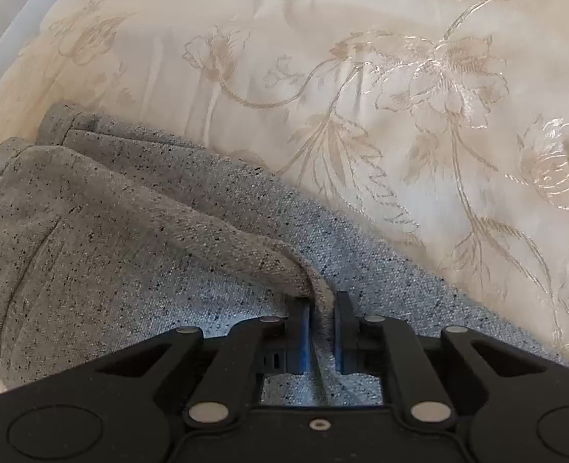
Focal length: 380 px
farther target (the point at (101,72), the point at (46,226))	point at (101,72)
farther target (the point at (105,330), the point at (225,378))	point at (105,330)
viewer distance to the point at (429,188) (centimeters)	16
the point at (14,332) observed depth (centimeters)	17
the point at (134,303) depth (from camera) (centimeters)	17
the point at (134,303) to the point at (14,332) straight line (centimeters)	9
